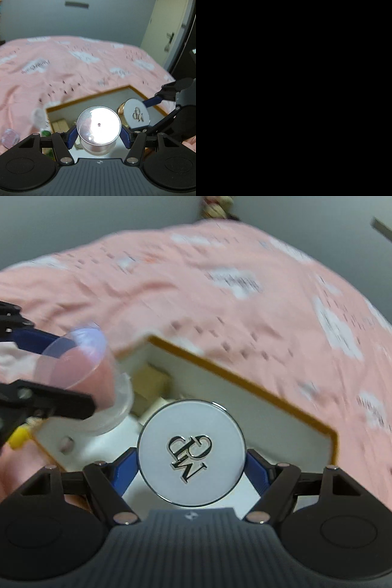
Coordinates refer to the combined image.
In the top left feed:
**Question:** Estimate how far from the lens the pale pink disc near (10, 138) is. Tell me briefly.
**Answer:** 236 mm, roughly.

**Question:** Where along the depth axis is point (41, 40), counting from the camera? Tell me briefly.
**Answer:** 937 mm.

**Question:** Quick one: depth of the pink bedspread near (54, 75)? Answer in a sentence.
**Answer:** The camera is 522 mm from the pink bedspread near (54, 75).

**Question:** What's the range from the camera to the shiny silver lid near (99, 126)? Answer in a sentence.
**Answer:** It's about 132 mm away.

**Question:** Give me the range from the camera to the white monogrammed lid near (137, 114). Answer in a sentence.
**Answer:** The white monogrammed lid near (137, 114) sits about 204 mm away.

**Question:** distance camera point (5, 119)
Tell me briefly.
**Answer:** Estimated at 268 mm.

